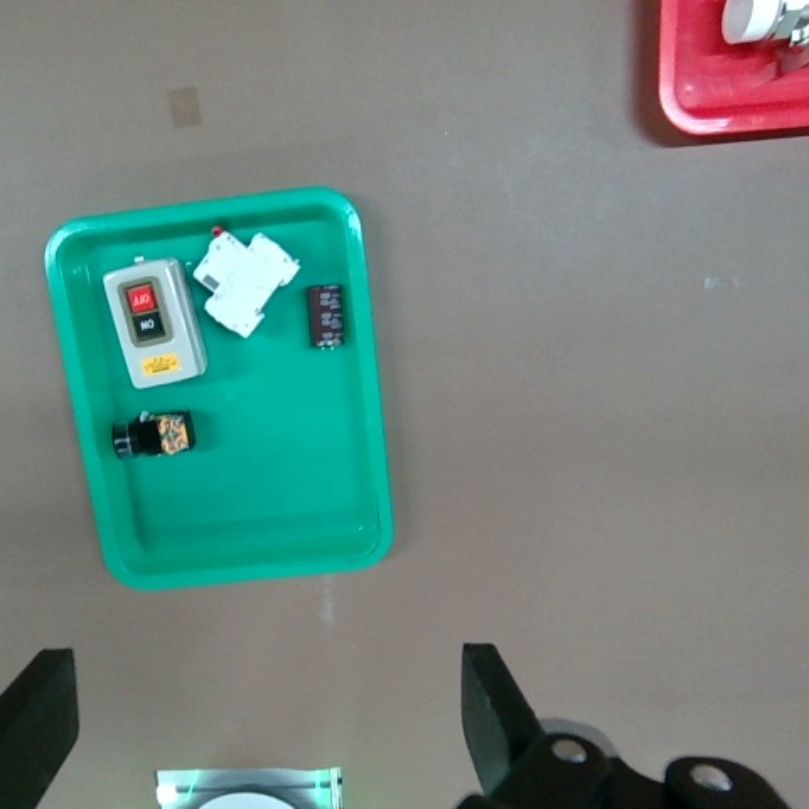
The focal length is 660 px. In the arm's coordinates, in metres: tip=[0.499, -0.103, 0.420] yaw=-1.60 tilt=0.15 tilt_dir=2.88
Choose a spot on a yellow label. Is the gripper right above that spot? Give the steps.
Yellow label: at (160, 363)
Going straight down, the gripper lands at: (319, 368)
Offset right in the image ≈ -0.127 m
Offset up in the image ≈ 0.015 m
Image right, in the arm's axes = (cos(yaw), sin(yaw)) = (cos(-1.60), sin(-1.60)) = (-0.029, -1.000)
Image up, in the arm's axes = (-sin(yaw), cos(yaw)) = (1.000, -0.029)
Move = offset right × image right + offset up × image up = -0.127 × (-0.029, -1.000) + 0.015 × (1.000, -0.029) = (0.019, 0.127) m
Target = tip + move = (0.499, -0.103) + (0.019, 0.127) = (0.518, 0.024) m
Length of the move = √(0.019² + 0.127²) = 0.128 m
Lined up (within 0.02 m)? 0.128 ≥ 0.02, so no
